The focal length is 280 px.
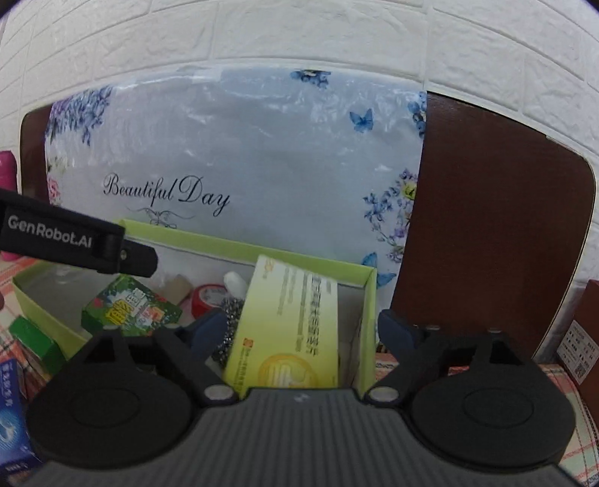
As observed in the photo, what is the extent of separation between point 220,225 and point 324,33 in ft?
0.654

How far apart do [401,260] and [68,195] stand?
41.4 cm

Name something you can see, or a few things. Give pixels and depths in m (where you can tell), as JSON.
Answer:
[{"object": "green printed packet", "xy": [130, 307]}, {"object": "blue box", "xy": [9, 414]}, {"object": "steel scourer", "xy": [232, 320]}, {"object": "yellow-green medicine carton", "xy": [288, 327]}, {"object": "brown box", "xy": [583, 331]}, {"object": "red tape roll", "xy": [208, 297], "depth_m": 0.242}]

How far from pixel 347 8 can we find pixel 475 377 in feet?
0.896

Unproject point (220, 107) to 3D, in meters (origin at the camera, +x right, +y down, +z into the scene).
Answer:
(-0.068, -0.116, 0.215)

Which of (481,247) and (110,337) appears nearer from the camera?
(110,337)

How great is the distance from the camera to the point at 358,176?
213mm

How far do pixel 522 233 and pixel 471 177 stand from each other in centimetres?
7.7

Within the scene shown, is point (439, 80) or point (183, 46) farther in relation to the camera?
point (183, 46)

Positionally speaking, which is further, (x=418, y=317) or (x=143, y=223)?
(x=143, y=223)

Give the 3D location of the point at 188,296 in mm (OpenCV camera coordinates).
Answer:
(-114, 54, 269)

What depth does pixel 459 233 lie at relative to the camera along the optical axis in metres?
0.211

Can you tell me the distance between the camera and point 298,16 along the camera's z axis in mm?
193

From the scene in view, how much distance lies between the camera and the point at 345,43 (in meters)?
0.196

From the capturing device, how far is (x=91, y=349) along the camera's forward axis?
0.213ft

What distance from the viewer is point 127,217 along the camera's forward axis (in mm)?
275

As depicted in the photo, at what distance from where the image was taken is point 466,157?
0.621ft

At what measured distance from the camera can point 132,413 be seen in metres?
0.043
